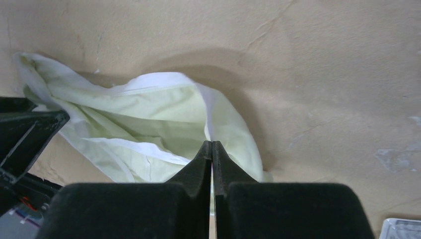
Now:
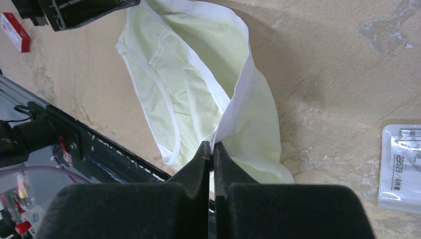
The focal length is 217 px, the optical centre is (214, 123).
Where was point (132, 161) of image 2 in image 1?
hidden
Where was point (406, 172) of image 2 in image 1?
out of view
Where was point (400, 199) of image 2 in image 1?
out of view
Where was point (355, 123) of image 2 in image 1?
hidden
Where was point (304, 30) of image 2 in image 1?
[326, 145]
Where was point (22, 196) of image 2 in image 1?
out of view
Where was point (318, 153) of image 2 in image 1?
hidden
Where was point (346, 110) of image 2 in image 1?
hidden
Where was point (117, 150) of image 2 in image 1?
hidden
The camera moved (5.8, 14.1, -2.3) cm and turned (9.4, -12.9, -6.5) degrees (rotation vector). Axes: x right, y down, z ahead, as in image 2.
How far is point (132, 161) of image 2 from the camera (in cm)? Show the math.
Match in image 1: hidden, so can't triangulate
Depth ≈ 38.0 cm
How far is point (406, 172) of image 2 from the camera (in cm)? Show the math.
Match in image 1: out of view, so can't triangulate
Depth ≈ 17.5 cm
